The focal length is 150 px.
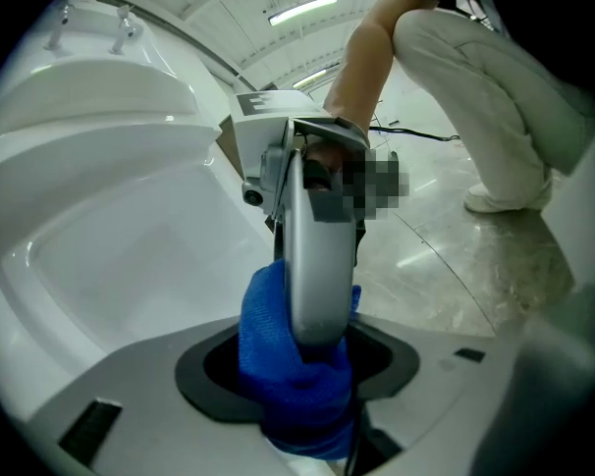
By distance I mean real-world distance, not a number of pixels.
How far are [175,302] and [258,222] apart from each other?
21.6cm

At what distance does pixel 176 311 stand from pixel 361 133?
0.352 m

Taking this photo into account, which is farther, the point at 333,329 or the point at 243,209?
the point at 243,209

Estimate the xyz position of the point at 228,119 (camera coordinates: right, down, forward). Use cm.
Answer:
(-41.7, -72.3, 71.1)

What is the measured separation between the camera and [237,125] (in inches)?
2.76

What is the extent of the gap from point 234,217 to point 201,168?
0.093m

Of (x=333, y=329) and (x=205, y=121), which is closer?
(x=333, y=329)

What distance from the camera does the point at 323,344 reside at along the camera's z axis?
0.074m

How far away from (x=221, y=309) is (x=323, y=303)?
313mm

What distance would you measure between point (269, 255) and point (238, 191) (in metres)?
0.126

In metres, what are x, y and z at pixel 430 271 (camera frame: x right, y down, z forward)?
(0.273, 0.067, 0.240)

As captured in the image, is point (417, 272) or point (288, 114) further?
point (417, 272)

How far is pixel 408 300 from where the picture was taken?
0.228 metres

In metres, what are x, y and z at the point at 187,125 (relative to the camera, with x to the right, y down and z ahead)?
(-0.127, -0.131, 0.123)

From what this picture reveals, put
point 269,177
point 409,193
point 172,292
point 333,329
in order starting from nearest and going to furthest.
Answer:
1. point 333,329
2. point 269,177
3. point 172,292
4. point 409,193

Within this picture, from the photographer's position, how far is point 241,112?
7.2 cm

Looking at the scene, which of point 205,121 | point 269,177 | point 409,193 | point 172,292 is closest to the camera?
point 269,177

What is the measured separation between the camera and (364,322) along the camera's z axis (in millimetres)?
81

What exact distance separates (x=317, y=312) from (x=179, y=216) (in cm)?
28.3

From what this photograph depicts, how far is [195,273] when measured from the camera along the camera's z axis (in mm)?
262

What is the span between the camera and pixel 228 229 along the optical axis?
24.3 cm

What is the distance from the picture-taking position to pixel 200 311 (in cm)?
24.6

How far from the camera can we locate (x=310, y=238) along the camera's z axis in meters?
0.061
